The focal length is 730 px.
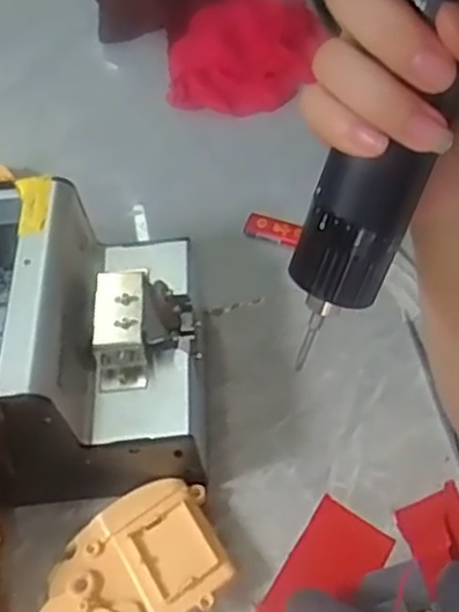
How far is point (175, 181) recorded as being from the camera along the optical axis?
1.941ft

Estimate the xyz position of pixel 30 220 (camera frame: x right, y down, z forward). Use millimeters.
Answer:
(-101, -45, 380)

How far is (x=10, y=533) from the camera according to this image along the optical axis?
0.451m

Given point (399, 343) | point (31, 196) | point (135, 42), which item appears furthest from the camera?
point (135, 42)

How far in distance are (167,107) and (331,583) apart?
0.391 meters

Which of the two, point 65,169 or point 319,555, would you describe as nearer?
point 319,555

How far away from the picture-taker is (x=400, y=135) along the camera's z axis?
217 millimetres

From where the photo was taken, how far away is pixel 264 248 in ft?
1.756

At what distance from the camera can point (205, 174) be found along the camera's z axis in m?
0.589

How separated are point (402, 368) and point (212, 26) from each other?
1.093 feet

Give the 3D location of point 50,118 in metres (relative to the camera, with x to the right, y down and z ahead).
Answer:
(-0.156, -0.164, 0.632)

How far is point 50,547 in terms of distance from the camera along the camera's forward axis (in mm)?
445

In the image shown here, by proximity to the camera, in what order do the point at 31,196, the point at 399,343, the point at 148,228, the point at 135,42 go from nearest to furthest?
the point at 31,196, the point at 399,343, the point at 148,228, the point at 135,42

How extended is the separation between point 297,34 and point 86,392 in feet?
1.239

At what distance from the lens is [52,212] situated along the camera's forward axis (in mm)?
385

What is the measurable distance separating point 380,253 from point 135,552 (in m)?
0.242

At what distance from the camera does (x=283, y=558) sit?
0.432m

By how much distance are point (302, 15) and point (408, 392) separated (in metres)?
0.353

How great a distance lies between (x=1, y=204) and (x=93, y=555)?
19.2 cm

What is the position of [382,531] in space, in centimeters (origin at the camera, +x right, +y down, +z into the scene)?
(8.8, 12.7, 43.5)

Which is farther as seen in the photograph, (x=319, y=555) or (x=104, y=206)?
(x=104, y=206)

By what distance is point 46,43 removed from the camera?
26.12 inches

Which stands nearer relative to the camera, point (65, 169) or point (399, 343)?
point (399, 343)
